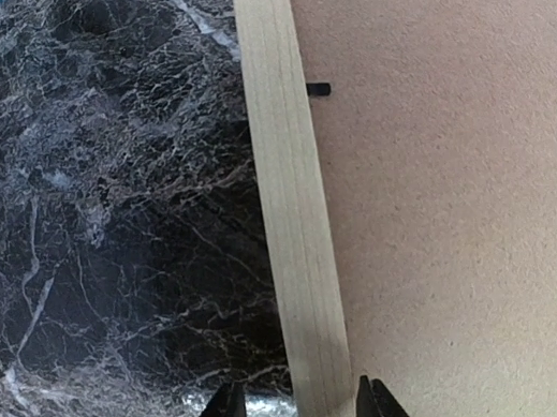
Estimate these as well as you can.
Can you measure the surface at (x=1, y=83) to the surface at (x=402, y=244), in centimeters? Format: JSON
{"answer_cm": 18.6}
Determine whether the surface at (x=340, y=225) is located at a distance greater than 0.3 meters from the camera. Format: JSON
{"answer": false}
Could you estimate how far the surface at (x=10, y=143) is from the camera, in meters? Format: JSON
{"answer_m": 0.132}
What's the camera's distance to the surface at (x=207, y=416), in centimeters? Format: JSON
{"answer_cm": 7.3}
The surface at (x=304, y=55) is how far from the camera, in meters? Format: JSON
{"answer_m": 0.115}
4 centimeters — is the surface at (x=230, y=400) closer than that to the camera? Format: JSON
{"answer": false}
